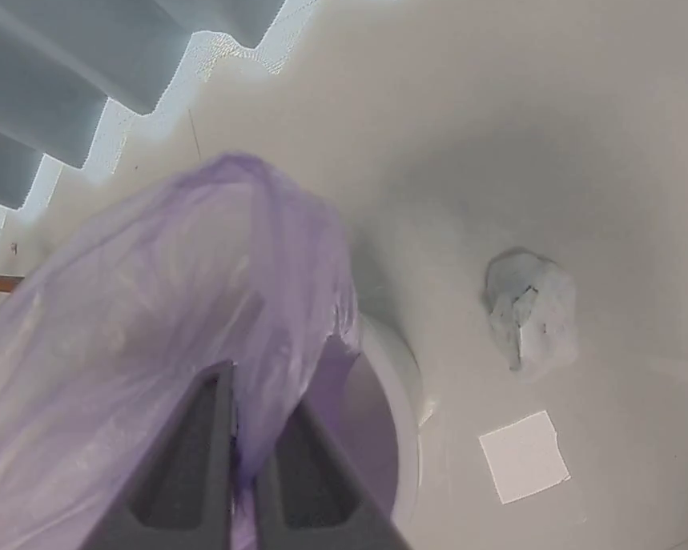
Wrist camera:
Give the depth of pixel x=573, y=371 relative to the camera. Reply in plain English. The distance from the camera to pixel x=573, y=371 is 15.0 inches.
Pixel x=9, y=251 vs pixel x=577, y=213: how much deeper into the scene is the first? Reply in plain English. From the viewpoint, pixel x=9, y=251 is farther than pixel x=577, y=213 by approximately 7.6 inches.
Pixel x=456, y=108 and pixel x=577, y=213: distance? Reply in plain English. From pixel x=456, y=108 to pixel x=577, y=213 it is 6.6 inches.
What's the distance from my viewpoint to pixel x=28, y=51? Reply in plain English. Measured from the camera, pixel x=28, y=51 is 14.5 inches away.
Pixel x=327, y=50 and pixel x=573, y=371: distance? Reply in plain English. Going straight from pixel x=327, y=50 to pixel x=573, y=371 covers 17.7 inches.
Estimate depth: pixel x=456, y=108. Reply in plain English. From where the picture was taken, pixel x=456, y=108 is about 17.1 inches away.
